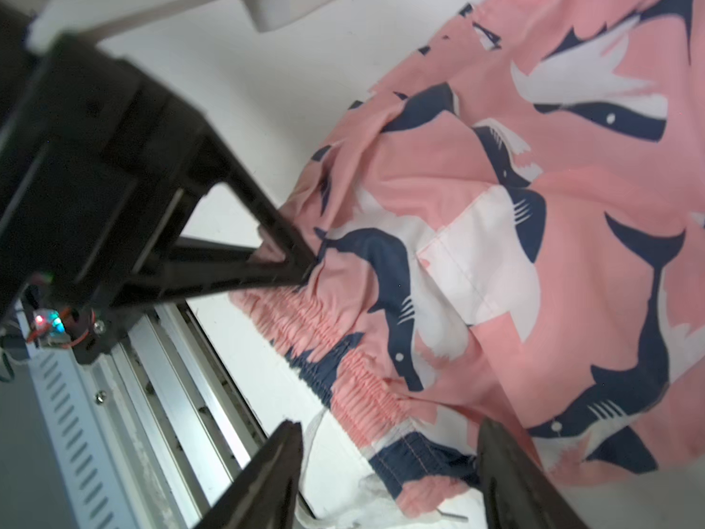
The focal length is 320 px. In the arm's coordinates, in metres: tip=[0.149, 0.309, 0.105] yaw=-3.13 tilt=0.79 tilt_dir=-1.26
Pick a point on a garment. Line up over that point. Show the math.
Garment: at (562, 212)
Going straight down, the gripper lands at: (417, 410)
Offset right in the picture ≈ 0.069 m
Offset up in the picture ≈ 0.080 m
Picture right, in the arm's axes = (cos(yaw), sin(yaw)) = (cos(-3.13), sin(-3.13)) = (-1.000, -0.012)
Picture up, in the arm's axes = (-sin(yaw), cos(yaw)) = (0.012, -1.000)
Move = offset right * picture right + offset up * picture up = 0.069 * (-1.000, -0.012) + 0.080 * (0.012, -1.000) = (-0.068, -0.081) m
Goal = tip + move = (0.149, 0.309) + (-0.068, -0.081) = (0.081, 0.228) m
Distance to move = sqrt((-0.068)^2 + (-0.081)^2) = 0.106 m
Lined up already (within 0.02 m)? 0.106 >= 0.02, so no
